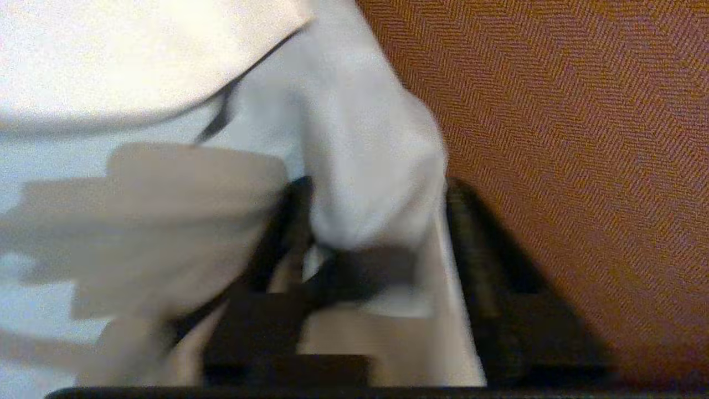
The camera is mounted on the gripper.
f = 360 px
Relative to the camera, the point at (630, 236) sits at a depth of 26.5cm.
The camera sees the point at (482, 17) at a depth of 24.3cm.
The range from the camera to the point at (643, 254) is 26.6cm.
From the point at (643, 254) to the point at (482, 17) it is 21.1cm.
The distance from the camera to the point at (680, 276) is 26.2cm.
The camera sees the point at (484, 31) at a depth of 24.0cm.
The range from the camera to the point at (470, 28) is 24.1cm.
